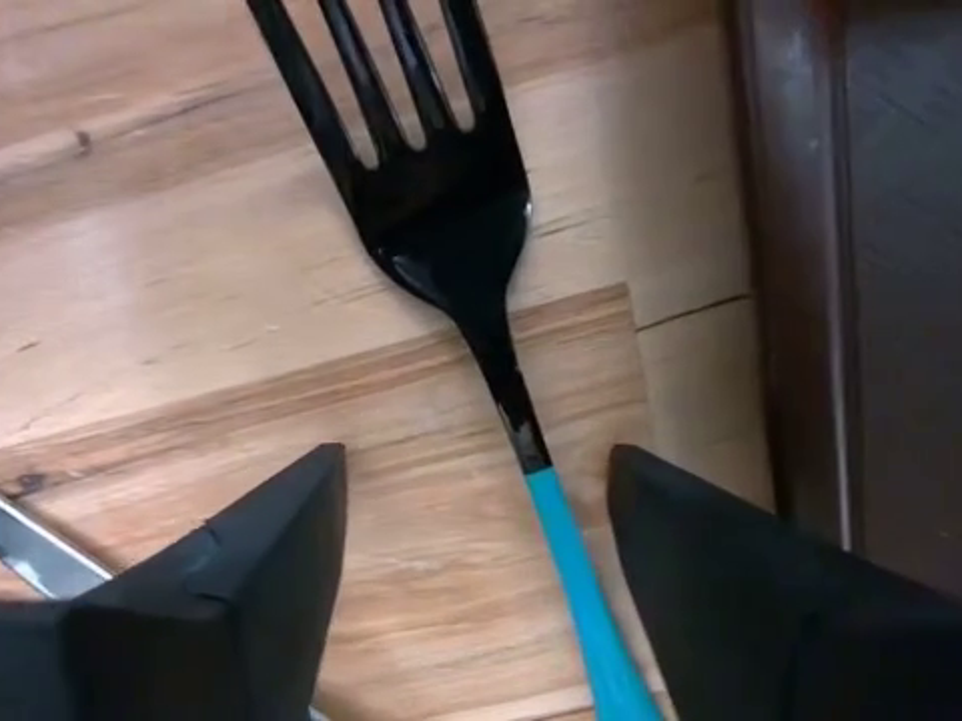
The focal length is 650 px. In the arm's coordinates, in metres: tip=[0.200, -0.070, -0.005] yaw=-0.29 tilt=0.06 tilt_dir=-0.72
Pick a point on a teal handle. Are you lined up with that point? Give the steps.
Teal handle: at (572, 565)
Going straight down, the gripper lands at: (486, 471)
Gap right in the image ~ 0.016 m
Gap up in the image ~ -0.017 m
Image right, in the arm's axes = (cos(yaw), sin(yaw)) = (cos(-0.29), sin(-0.29)) = (0.958, -0.286)
Image up, in the arm's axes = (-sin(yaw), cos(yaw)) = (0.286, 0.958)
Move = gap right * image right + gap up * image up = 0.016 * (0.958, -0.286) + (-0.017) * (0.286, 0.958) = (0.010, -0.021) m
New position = tip + move = (0.200, -0.070) + (0.010, -0.021) = (0.210, -0.091) m
Distance to move = sqrt(0.010**2 + (-0.021)**2) = 0.023 m
Lined up (within 0.02 m)? 0.023 >= 0.02, so no
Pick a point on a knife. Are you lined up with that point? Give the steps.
Knife: at (11, 531)
Going straight down, the gripper lands at: (486, 471)
Gap right in the image ~ -0.085 m
Gap up in the image ~ -0.013 m
Image right, in the arm's axes = (cos(yaw), sin(yaw)) = (cos(-0.29), sin(-0.29)) = (0.958, -0.286)
Image up, in the arm's axes = (-sin(yaw), cos(yaw)) = (0.286, 0.958)
Move = gap right * image right + gap up * image up = -0.085 * (0.958, -0.286) + (-0.013) * (0.286, 0.958) = (-0.085, 0.012) m
New position = tip + move = (0.200, -0.070) + (-0.085, 0.012) = (0.115, -0.058) m
Distance to move = sqrt((-0.085)**2 + 0.012**2) = 0.086 m
Lined up (within 0.02 m)? 0.086 >= 0.02, so no
